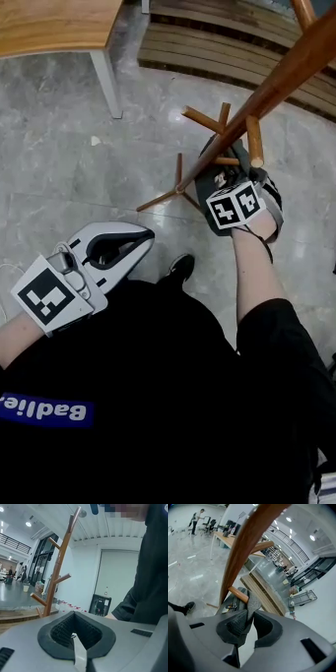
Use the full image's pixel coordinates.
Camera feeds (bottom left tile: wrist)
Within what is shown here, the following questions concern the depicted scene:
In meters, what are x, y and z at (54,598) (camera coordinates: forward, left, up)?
(2.437, 1.198, -0.439)

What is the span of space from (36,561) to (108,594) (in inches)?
209.09

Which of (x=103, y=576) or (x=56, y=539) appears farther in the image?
(x=56, y=539)

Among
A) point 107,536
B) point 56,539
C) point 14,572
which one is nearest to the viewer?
point 107,536

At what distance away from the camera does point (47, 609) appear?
0.894 ft

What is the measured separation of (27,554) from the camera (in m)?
4.110

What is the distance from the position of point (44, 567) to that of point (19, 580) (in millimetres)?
2773

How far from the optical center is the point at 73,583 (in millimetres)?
2238

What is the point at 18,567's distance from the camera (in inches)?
156.07

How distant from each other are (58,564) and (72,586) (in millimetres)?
1992

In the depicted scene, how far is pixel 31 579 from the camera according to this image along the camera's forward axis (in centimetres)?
393.9

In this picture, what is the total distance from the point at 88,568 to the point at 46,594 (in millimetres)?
2045

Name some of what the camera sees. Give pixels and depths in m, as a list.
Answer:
- coat rack (58, 566): 0.270 m

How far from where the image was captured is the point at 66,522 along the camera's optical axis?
1.280 m

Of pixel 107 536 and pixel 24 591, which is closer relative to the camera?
pixel 107 536

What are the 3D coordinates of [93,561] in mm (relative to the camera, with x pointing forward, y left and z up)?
(2041, -344, 888)

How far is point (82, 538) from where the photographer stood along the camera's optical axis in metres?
1.978

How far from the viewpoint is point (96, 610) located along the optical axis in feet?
4.456
